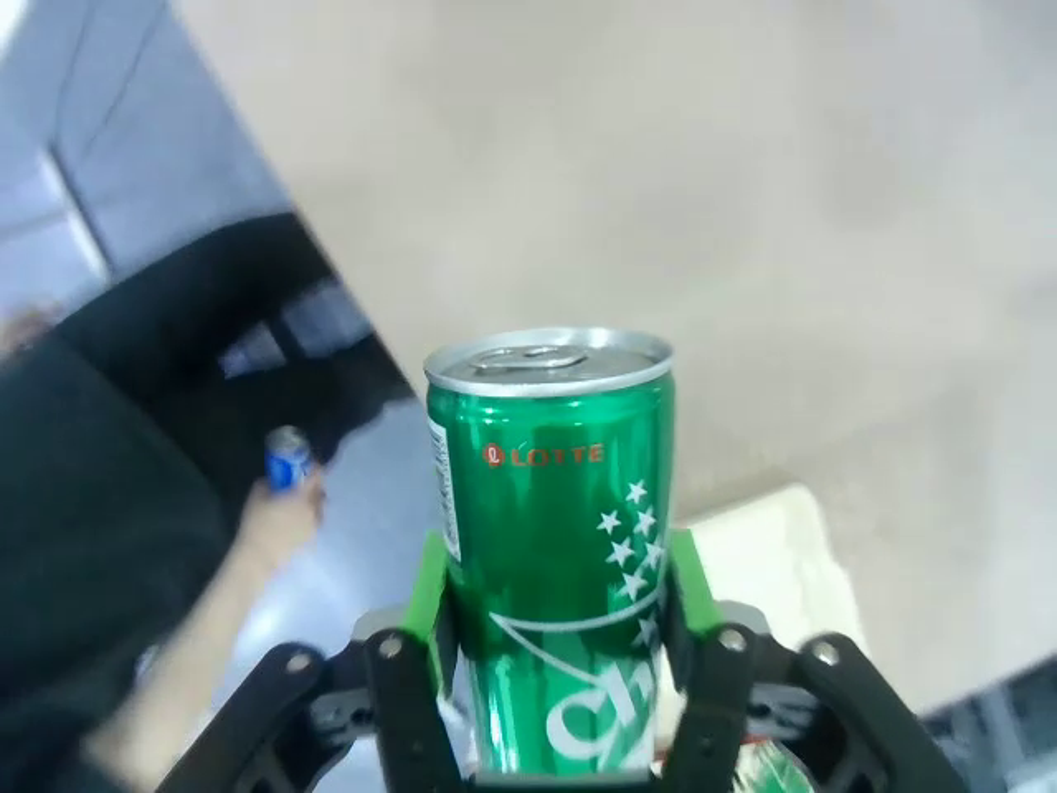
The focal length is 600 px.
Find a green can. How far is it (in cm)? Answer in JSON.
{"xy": [552, 420], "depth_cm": 10.3}
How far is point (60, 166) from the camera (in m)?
1.365
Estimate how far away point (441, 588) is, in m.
0.122
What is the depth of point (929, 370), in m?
0.355
